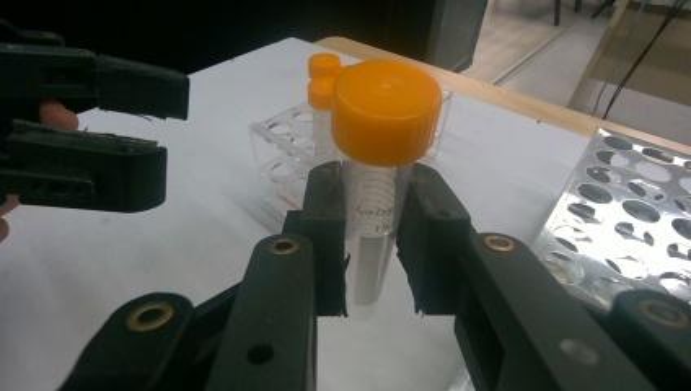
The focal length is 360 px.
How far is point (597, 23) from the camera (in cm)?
298.5
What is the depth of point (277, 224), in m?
0.283
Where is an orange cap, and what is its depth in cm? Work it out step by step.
Pixel: (387, 95)
Endpoints: (333, 113), (437, 113)
Size in the image = 437 - 333 = 104 px
Real size ≈ 1.8 cm
Depth = focal length · real size / size in the image = 360 · 1.8 / 104 = 6.2 cm
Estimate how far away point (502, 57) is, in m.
2.352
